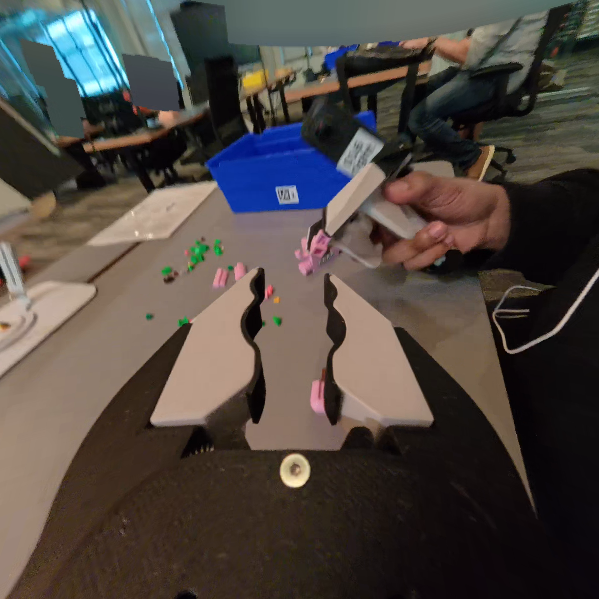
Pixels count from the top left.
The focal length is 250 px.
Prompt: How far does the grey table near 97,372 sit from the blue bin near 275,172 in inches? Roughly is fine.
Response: 15 in

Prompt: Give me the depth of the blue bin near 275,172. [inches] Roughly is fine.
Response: 17 in

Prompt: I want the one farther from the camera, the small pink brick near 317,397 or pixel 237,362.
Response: The small pink brick near 317,397

